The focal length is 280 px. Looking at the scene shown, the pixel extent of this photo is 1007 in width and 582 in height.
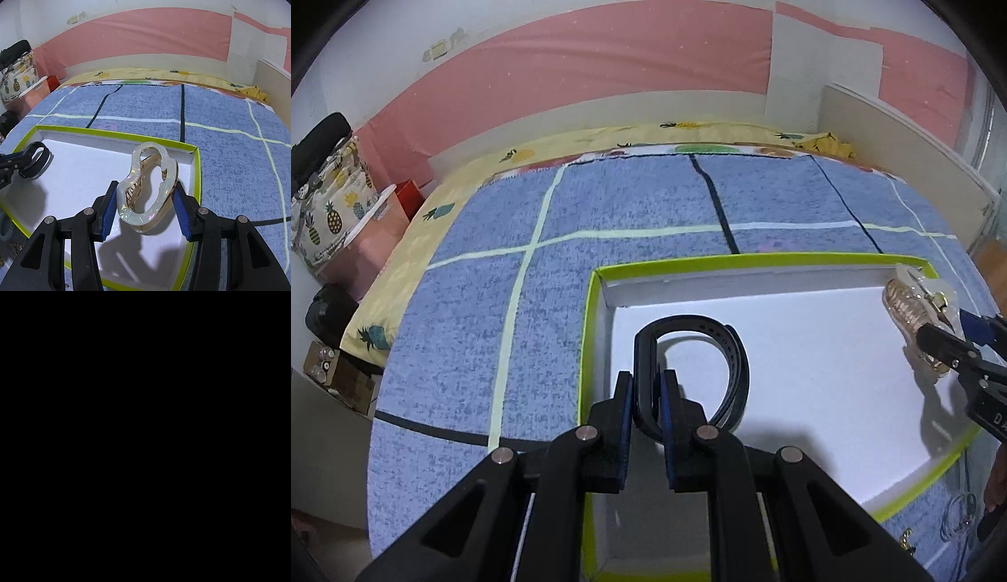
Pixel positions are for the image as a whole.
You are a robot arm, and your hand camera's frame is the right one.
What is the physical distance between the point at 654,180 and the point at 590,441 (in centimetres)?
24.9

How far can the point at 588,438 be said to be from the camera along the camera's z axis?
0.071m

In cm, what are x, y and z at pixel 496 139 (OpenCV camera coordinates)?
(-71.2, -80.7, 99.4)

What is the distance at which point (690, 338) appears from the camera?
0.500 feet

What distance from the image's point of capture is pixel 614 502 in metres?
0.103

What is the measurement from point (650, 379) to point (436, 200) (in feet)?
4.305

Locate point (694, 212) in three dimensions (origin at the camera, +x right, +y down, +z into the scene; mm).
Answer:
(42, -81, 221)

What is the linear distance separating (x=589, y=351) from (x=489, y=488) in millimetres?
80

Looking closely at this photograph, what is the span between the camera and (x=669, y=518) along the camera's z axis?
0.098 m

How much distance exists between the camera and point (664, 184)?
248 mm

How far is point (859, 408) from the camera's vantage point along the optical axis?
0.115 metres

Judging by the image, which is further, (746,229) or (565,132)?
(565,132)

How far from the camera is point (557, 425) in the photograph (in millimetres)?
128

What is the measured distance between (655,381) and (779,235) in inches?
6.38

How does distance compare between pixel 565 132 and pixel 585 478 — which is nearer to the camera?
pixel 585 478

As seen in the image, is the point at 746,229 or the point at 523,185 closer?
the point at 746,229

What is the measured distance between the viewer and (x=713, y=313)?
16.0cm
